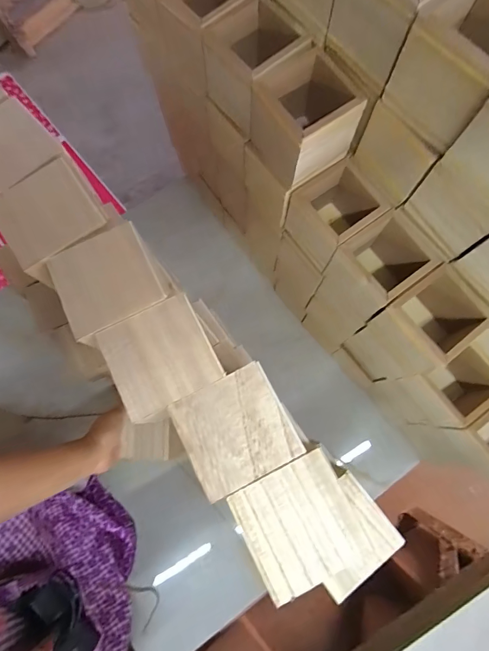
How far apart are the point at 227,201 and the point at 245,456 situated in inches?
24.59

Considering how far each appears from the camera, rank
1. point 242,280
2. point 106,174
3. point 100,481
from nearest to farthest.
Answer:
point 100,481 < point 242,280 < point 106,174

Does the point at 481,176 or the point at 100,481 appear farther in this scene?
the point at 100,481

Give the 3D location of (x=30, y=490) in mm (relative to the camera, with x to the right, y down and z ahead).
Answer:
(-249, 191, 430)

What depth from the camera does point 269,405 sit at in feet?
1.040

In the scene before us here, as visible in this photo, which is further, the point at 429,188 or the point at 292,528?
the point at 429,188

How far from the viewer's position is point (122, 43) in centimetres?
153.3

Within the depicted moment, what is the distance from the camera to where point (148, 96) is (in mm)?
1455

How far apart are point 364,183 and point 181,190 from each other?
18.84 inches

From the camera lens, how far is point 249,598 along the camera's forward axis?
2.329 feet

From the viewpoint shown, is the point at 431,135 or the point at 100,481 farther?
the point at 100,481

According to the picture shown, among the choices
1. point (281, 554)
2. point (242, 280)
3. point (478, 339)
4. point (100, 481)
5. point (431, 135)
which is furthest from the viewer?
point (242, 280)

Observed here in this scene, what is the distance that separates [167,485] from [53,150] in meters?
0.610

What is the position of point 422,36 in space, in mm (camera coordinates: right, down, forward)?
(151, -246, 315)

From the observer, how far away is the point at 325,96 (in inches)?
17.91

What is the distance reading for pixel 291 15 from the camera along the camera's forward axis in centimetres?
42.0

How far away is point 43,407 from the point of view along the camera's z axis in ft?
2.553

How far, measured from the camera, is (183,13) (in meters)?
0.443

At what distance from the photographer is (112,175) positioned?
4.654 feet

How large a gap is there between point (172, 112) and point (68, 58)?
121.9cm

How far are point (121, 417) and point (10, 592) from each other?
0.246 metres

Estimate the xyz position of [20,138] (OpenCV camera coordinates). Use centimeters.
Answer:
(-23.7, -19.8, 39.2)

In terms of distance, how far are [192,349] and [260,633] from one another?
4.224ft
